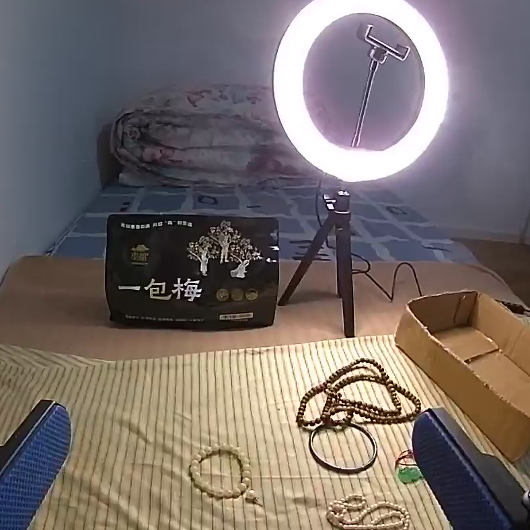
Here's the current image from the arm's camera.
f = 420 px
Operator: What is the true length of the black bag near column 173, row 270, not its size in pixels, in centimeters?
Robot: About 23.4 centimeters.
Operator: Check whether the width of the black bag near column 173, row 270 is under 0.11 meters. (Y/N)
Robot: N.
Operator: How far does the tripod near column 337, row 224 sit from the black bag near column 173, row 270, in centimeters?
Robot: Approximately 23.2 centimeters.
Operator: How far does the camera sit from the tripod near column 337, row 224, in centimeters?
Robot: Roughly 55.5 centimeters.
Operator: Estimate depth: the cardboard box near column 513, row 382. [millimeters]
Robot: Estimated at 461 millimeters.
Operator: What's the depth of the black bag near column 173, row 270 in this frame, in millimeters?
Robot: Around 546 millimeters.
